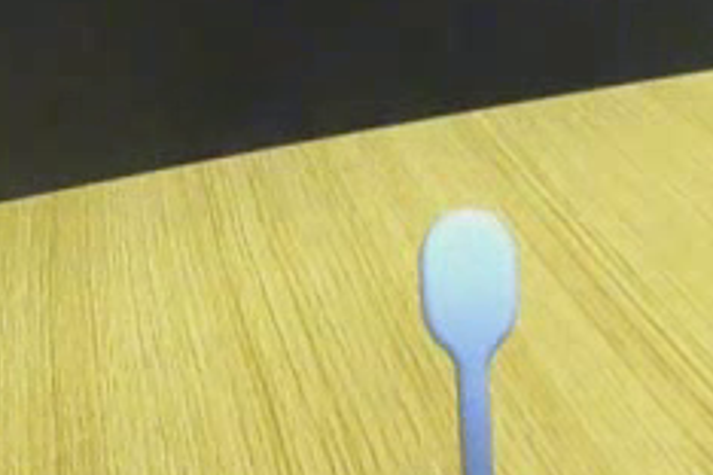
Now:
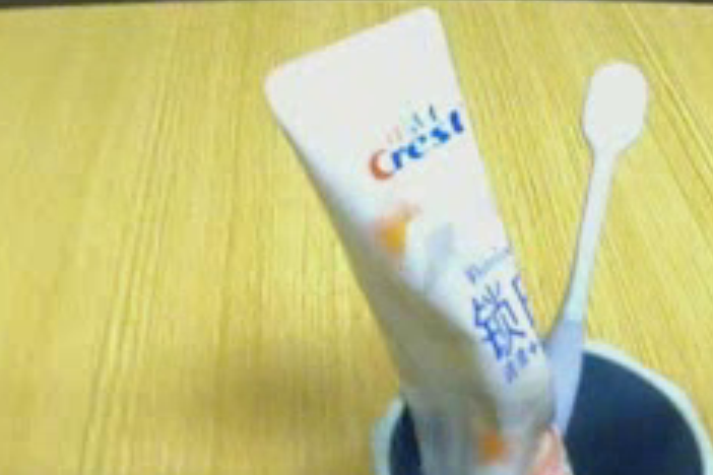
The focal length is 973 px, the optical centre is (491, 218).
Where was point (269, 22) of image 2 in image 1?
[74, 214]
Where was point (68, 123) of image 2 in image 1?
out of view
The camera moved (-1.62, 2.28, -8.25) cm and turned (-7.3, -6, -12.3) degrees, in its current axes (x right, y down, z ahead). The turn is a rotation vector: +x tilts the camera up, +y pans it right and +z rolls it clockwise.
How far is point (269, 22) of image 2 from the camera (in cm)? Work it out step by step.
Same point in image 1: (74, 214)
Lens distortion: too large to triangulate
Estimated depth ≈ 53.1 cm
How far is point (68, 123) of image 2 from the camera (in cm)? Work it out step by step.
Same point in image 1: out of view, so can't triangulate
Estimated depth ≈ 44.4 cm
